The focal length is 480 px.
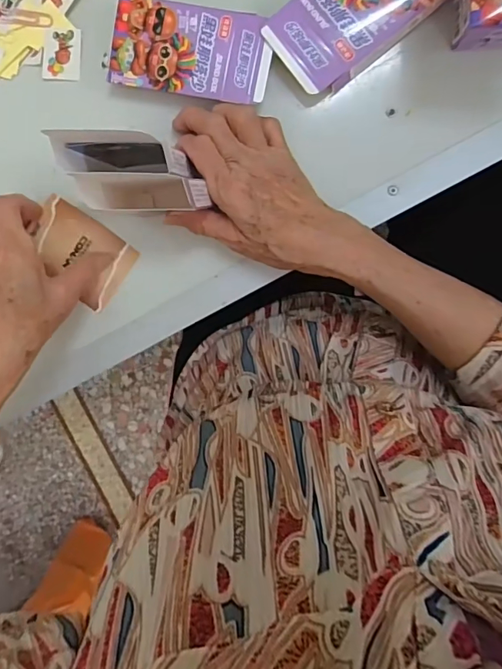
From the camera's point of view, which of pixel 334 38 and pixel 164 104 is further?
pixel 164 104

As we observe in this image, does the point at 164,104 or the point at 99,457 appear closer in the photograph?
the point at 164,104

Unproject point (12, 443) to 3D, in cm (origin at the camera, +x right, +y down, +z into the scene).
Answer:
(-55.8, 23.9, 113.2)

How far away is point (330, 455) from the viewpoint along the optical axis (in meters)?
0.284

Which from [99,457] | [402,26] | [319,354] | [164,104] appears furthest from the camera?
[99,457]

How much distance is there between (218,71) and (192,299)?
0.577ft

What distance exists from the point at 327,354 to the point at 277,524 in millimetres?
169

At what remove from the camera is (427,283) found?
334mm

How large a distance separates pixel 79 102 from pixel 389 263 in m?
0.270

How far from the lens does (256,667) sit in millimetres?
210

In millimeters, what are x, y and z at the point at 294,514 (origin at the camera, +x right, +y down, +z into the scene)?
(19, 84, 261)

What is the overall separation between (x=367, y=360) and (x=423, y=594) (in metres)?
0.188

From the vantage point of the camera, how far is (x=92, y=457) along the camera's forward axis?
1.116 meters

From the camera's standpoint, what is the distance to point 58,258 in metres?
0.370

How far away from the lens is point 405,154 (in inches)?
13.78

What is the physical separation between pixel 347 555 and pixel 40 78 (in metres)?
0.388

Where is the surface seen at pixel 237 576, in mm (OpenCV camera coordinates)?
(-8, 103, 240)

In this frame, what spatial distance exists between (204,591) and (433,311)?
215 mm

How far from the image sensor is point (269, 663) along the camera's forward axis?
21.1cm

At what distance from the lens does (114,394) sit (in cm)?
109.0

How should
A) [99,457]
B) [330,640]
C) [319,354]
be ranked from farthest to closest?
1. [99,457]
2. [319,354]
3. [330,640]

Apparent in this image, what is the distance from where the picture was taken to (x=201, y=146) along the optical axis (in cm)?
31.5

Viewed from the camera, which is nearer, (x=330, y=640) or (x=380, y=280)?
(x=330, y=640)
